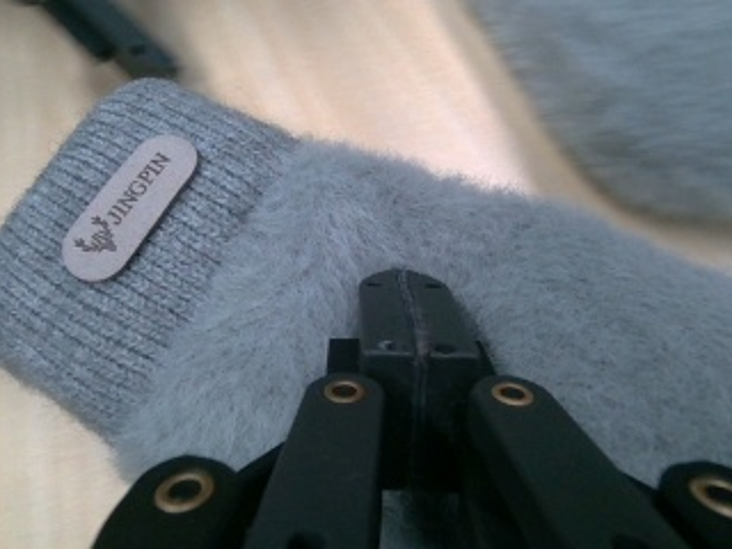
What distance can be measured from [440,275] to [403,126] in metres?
0.06

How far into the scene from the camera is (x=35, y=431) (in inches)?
4.90

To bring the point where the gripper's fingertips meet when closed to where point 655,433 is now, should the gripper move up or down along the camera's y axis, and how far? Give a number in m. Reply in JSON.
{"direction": "down", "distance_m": 0.022}

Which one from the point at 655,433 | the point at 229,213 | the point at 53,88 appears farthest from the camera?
the point at 53,88

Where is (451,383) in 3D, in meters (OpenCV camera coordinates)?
(0.013, 0.017, 0.077)

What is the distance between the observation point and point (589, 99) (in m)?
0.14

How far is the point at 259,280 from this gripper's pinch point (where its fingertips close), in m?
0.03

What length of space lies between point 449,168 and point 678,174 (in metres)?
0.06

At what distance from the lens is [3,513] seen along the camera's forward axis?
0.12 meters

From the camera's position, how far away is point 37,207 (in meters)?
0.14

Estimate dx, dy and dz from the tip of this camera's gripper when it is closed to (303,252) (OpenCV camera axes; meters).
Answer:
(-0.021, -0.012, 0.013)

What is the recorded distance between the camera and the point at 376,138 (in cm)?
14.8

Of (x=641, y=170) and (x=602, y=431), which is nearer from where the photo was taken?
(x=602, y=431)

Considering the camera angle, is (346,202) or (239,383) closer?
(239,383)

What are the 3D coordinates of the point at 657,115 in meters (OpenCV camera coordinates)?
(0.082, -0.045, 0.141)

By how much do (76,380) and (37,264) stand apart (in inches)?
1.40

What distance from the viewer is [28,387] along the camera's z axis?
0.13 metres

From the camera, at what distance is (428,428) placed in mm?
78

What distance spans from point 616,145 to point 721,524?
11.1 centimetres

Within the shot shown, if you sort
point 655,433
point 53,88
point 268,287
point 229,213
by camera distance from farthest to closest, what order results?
point 53,88 → point 229,213 → point 268,287 → point 655,433

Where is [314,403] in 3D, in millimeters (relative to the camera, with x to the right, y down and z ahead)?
(-7, 18, 68)

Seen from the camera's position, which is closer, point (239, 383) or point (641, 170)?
point (239, 383)

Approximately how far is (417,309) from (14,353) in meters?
0.11

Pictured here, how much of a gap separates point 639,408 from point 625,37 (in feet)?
0.39

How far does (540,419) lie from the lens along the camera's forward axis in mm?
65

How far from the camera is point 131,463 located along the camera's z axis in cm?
10.7

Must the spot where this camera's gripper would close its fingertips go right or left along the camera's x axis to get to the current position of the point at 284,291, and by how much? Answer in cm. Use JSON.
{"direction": "left", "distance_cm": 2.4}
